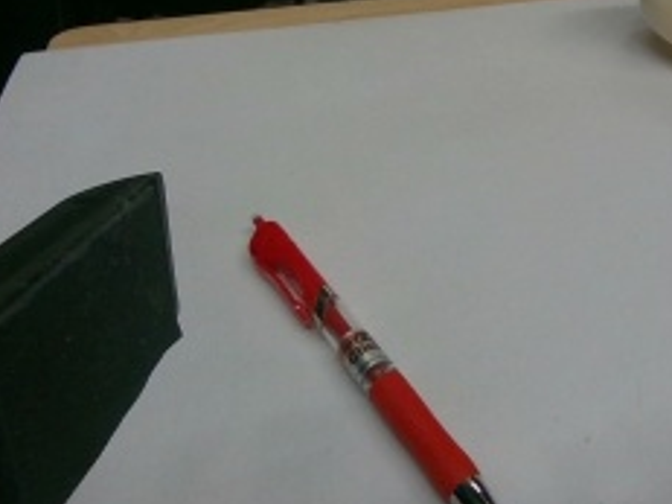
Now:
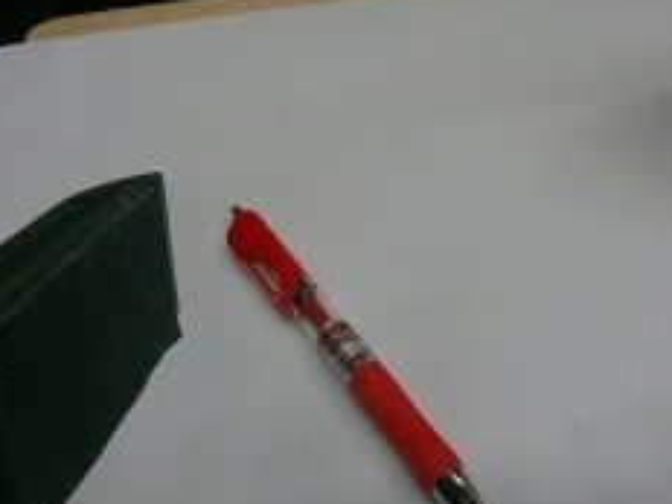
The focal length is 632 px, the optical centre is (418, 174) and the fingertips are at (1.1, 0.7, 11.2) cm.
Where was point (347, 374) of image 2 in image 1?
[367, 382]
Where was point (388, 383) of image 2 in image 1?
[407, 392]
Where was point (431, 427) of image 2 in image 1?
[449, 436]
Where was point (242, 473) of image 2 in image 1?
[261, 476]
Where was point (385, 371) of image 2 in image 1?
[404, 380]
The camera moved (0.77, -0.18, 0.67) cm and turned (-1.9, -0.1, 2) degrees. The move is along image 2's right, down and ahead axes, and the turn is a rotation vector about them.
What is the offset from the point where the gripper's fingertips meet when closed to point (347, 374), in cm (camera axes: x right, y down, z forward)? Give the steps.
Same point in image 1: (367, 382)
Lens distortion: small
Corrected for the turn = (367, 382) rotated by (1.9, 0.1, -2) degrees = (375, 361)
Parallax in x = 375 - 347 = 28 px
Pixels from centre = 375 - 418 = -43 px
Depth = (focal length * move right - pixels from centre * move ahead) / parallax = (632 * 0.77 - (-43) * 0.67) / 28 = (486.64 - (-28.81)) / 28 = 515.45 / 28 = 18.4 cm
Right of the camera = (x - centre x) * depth / focal length = (347 - 418) * 18.4 / 632 = -2.1 cm
Down from the camera = (y - centre y) * depth / focal length = (374 - 174) * 18.4 / 632 = 5.8 cm
Offset = (right, down, depth) - fingertips = (-2.1, 5.8, 18.4) - (1.1, 0.7, 11.2) = (-3.2, 5.1, 7.2) cm
Would closing now pinch that exact spot? no
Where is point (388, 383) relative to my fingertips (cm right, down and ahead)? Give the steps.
Same point in image 1: (407, 392)
Lens distortion: small
Corrected for the turn = (407, 392) rotated by (1.9, 0.1, -2) degrees = (415, 369)
Parallax in x = 415 - 388 = 27 px
Pixels from centre = 415 - 418 = -3 px
Depth = (focal length * move right - pixels from centre * move ahead) / parallax = (632 * 0.77 - (-3) * 0.67) / 27 = (486.64 - (-2.01)) / 27 = 488.65 / 27 = 18.1 cm
Right of the camera = (x - centre x) * depth / focal length = (388 - 418) * 18.1 / 632 = -0.9 cm
Down from the camera = (y - centre y) * depth / focal length = (383 - 174) * 18.1 / 632 = 6.0 cm
Offset = (right, down, depth) - fingertips = (-0.9, 6.0, 18.1) - (1.1, 0.7, 11.2) = (-2.0, 5.3, 6.9) cm
Would closing now pinch that exact spot? no
